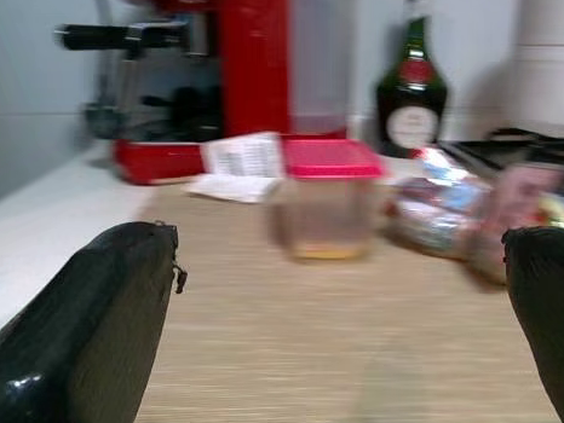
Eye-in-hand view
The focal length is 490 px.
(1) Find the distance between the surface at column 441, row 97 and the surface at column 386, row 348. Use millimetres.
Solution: 428
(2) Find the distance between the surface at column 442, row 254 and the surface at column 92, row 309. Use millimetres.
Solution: 270
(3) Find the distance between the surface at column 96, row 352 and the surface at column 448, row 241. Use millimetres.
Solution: 263
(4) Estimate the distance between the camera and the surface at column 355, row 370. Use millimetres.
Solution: 209
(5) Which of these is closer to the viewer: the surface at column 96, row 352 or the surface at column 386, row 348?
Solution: surface at column 96, row 352
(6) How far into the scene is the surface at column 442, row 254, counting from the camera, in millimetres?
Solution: 305
